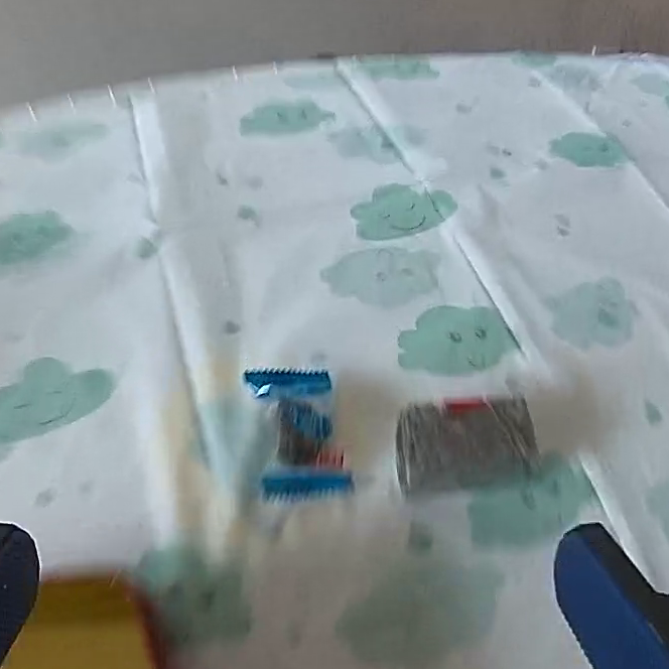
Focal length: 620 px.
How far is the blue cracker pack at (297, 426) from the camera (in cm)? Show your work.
Actual size: about 6.0 cm
Opposite edges: (288, 370), (309, 497)
Size in the image = sqrt((309 - 288)^2 + (497 - 370)^2) = 129 px
Distance from the camera = focal length * actual size / size in the image = 620 * 6.0 / 129 = 28.8 cm
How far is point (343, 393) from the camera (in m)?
0.299
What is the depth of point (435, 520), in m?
0.263
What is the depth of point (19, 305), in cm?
32.4
